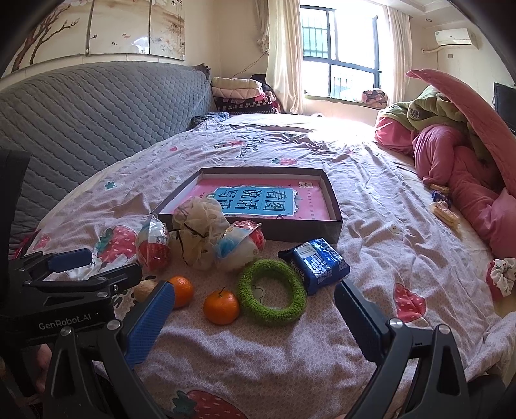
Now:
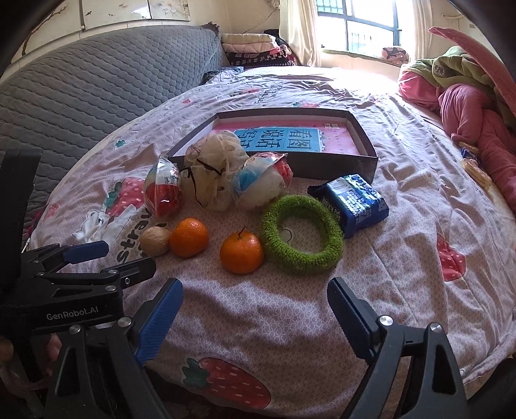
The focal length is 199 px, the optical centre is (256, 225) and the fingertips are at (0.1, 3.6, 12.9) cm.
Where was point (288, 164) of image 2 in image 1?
[262, 232]
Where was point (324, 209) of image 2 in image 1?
[291, 272]
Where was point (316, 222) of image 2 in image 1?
[285, 282]
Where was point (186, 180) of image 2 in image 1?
[174, 240]
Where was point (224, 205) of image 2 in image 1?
[207, 265]
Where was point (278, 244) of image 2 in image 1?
[251, 302]
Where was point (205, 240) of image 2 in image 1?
[190, 295]
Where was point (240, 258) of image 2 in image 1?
[220, 312]
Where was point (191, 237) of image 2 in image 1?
[178, 292]
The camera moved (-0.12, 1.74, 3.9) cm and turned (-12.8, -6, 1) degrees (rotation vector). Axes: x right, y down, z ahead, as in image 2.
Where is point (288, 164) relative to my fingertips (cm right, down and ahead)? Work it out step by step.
Match in image 1: (262, 232)
Lens distortion: too large to triangulate
Depth by eye ≈ 22.9 cm
Right of the camera ≈ 3.9 cm
Down from the camera ≈ -7.4 cm
Offset = (right, down, depth) - fingertips = (3.9, -7.4, 22.9) - (0.1, 3.6, 12.9) = (3.8, -11.0, 10.0) cm
Is that point where the fingertips would close? no
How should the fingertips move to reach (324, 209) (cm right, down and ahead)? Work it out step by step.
Match in image 1: (291, 272)
Lens distortion: too large to triangulate
Depth by eye ≈ 17.5 cm
Right of the camera ≈ 6.3 cm
Down from the camera ≈ -1.5 cm
Offset = (right, down, depth) - fingertips = (6.3, -1.5, 17.5) - (0.1, 3.6, 12.9) = (6.2, -5.1, 4.6) cm
Is that point where the fingertips would close? no
